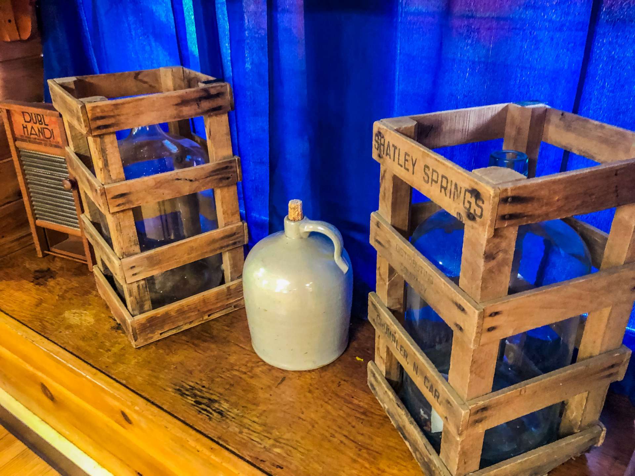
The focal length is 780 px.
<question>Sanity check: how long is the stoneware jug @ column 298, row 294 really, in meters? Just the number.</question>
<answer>0.27</answer>
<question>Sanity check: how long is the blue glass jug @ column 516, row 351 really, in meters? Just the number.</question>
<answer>0.46</answer>
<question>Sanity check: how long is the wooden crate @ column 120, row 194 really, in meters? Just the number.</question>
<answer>0.45</answer>
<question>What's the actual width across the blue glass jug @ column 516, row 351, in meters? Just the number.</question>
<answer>0.24</answer>
